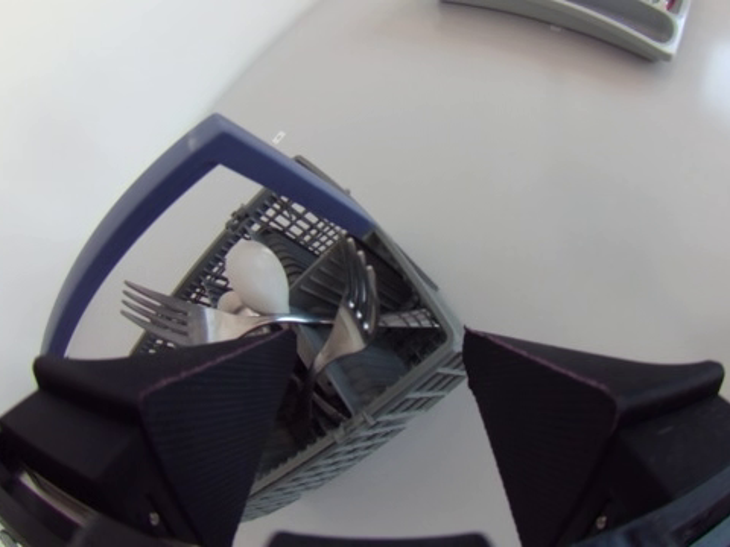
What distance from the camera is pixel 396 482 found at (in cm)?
22.7

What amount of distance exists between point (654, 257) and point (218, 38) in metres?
0.71

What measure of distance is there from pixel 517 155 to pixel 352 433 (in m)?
0.25

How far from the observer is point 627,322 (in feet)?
0.61

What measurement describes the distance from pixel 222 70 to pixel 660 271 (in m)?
0.72

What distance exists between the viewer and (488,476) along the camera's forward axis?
20.0 centimetres

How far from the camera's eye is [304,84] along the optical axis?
0.44m

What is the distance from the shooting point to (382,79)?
0.36 m

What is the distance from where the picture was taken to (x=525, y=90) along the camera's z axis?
27.3cm

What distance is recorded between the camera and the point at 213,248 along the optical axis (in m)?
0.21

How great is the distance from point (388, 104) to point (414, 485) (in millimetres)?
367

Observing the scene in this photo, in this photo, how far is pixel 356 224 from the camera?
6.15 inches

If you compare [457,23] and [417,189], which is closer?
[417,189]

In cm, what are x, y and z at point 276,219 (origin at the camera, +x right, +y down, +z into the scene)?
(-5.7, -3.4, 21.3)

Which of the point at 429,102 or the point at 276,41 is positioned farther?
the point at 276,41

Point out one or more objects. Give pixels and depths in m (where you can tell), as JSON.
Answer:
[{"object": "basket", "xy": [233, 145], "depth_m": 0.094}, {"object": "forks", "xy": [157, 309]}]

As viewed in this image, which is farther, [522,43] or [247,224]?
[522,43]

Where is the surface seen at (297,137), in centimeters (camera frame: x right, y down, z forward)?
(-8.5, -16.7, 39.9)
